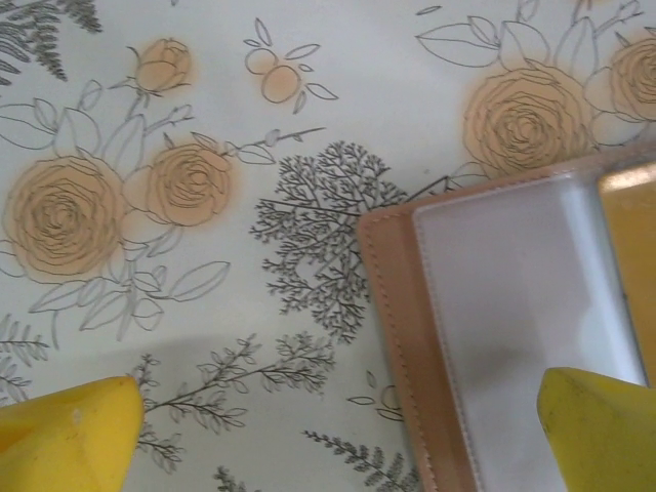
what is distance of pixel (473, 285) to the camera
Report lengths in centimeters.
Around 11.9 centimeters.
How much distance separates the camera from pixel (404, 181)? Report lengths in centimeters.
Approximately 12.2 centimeters.
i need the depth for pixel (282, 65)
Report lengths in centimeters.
The depth is 12.7 centimeters.
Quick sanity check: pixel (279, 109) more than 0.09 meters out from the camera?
Yes.
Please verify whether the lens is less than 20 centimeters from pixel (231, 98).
Yes.
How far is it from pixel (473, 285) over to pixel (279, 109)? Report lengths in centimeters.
About 8.1 centimeters, straight-line.
